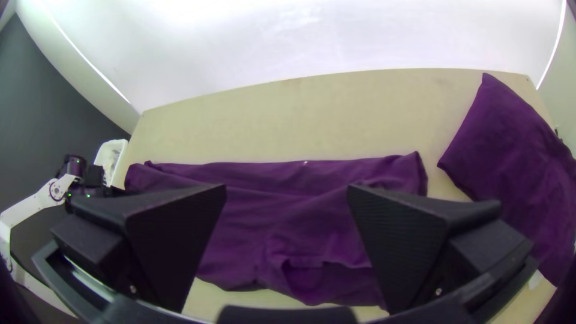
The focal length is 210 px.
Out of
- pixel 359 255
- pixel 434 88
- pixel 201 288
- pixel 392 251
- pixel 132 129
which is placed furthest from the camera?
pixel 132 129

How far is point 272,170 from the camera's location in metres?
0.304

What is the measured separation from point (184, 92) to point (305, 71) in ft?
1.586

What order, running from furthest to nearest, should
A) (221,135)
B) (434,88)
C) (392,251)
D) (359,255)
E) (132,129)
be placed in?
(132,129)
(221,135)
(434,88)
(359,255)
(392,251)

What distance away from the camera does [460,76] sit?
0.288 metres

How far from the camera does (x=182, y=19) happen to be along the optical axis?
43.3cm

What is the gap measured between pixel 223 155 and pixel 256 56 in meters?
0.298

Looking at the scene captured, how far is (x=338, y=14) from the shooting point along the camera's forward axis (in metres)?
0.384

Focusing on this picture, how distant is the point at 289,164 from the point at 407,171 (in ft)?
0.562

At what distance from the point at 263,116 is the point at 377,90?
222 mm

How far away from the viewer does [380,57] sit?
0.454 metres

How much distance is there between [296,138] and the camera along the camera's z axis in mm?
347

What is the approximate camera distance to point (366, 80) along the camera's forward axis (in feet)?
1.186

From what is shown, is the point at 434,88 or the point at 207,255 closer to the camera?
the point at 207,255

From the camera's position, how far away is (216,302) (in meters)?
0.233

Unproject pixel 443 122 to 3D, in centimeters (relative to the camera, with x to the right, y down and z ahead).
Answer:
(25.1, -2.5, 26.5)

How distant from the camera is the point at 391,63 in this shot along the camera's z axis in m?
0.458

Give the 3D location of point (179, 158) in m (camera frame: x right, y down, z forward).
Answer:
(-0.248, 0.047, 0.422)

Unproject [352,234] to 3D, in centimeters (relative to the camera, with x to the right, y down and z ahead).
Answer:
(8.2, 12.3, 23.3)

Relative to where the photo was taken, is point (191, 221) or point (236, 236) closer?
point (191, 221)

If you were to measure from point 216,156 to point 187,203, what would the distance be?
1.102ft

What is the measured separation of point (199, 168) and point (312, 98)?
251 mm
